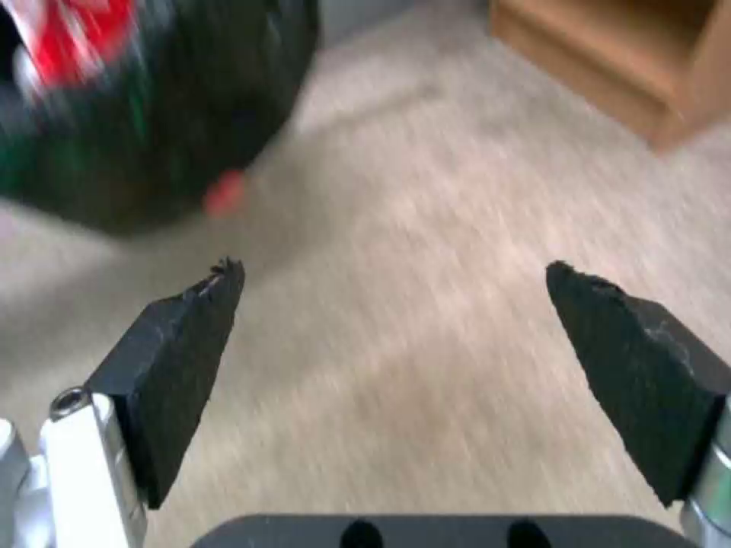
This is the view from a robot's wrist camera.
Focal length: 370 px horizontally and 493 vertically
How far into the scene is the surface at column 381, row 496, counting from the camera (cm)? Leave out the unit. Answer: 31.8
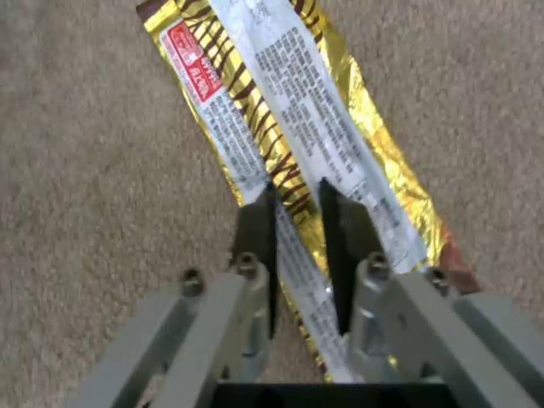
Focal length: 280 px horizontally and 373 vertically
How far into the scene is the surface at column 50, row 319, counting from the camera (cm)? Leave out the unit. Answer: 13.5
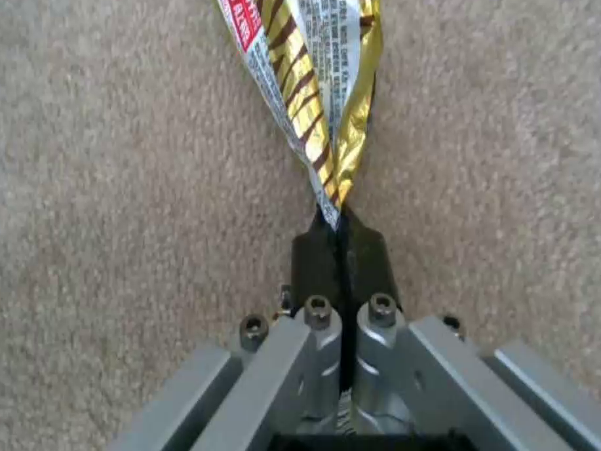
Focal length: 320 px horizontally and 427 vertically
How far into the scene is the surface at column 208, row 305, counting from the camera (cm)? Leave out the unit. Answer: 12.8
